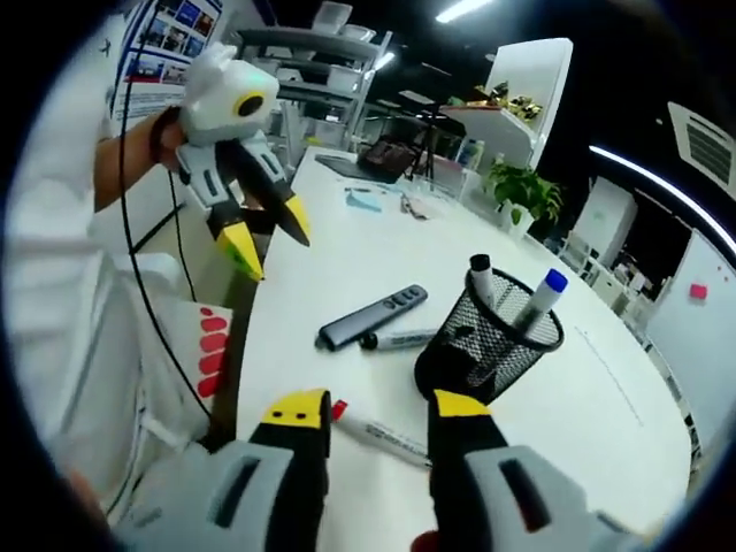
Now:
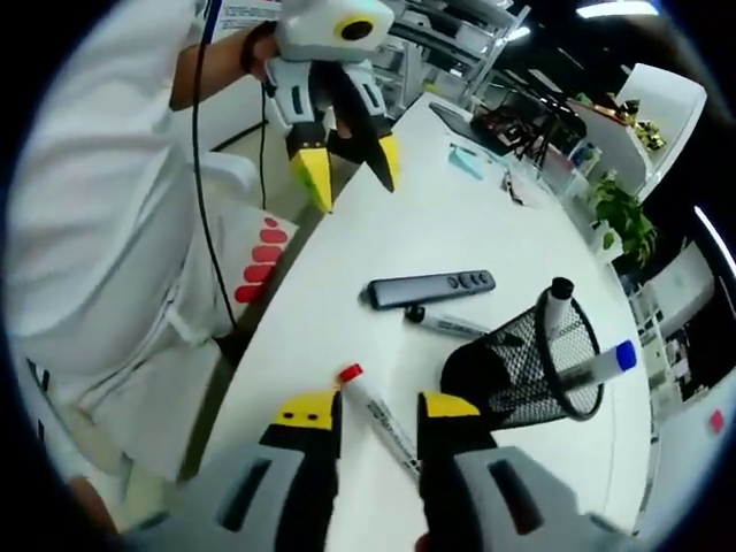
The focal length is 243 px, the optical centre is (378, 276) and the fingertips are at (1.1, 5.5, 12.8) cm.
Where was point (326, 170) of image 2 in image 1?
[249, 241]
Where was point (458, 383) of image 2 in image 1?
[433, 380]
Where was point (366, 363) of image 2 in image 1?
[346, 396]
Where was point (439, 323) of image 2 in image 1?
[393, 341]
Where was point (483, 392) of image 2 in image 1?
[458, 375]
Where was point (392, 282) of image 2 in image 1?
[338, 322]
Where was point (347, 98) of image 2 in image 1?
[250, 171]
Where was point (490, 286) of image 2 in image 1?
[423, 296]
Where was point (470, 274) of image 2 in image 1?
[402, 292]
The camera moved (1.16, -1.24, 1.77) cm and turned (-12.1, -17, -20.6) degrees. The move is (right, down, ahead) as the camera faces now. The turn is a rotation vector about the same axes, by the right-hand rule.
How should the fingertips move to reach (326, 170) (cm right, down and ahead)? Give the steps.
Match in image 1: (249, 241)
Lens distortion: too large to triangulate
Depth by eye ≈ 15.6 cm
Right of the camera ≈ -3.7 cm
Down from the camera ≈ -7.4 cm
From the fingertips = (right, down, depth) − fingertips = (-3.7, -7.4, 15.6) − (1.1, 5.5, 12.8) = (-4.8, -12.9, 2.8) cm
Between the fingers? no
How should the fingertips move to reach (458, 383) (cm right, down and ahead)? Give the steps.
Match in image 1: (433, 380)
Lens distortion: significant, but it mostly cancels in the depth
Corrected for the turn = (433, 380) rotated by (12.1, 17, 20.6) degrees = (474, 356)
Disparity in y = 356 − 383 = -27 px
Pixels from centre = 356 − 276 = 80 px
Depth = (focal length × move down − pixels from centre × move ahead) ÷ disparity = (243 × (-1.24) − 80 × 1.77) ÷ (-27) = (-301.32 − 141.6) ÷ (-27) = -442.92 ÷ (-27) = 16.4 cm
Right of the camera ≈ 6.0 cm
Down from the camera ≈ 8.1 cm
From the fingertips = (right, down, depth) − fingertips = (6.0, 8.1, 16.4) − (1.1, 5.5, 12.8) = (4.9, 2.6, 3.6) cm
Between the fingers? no
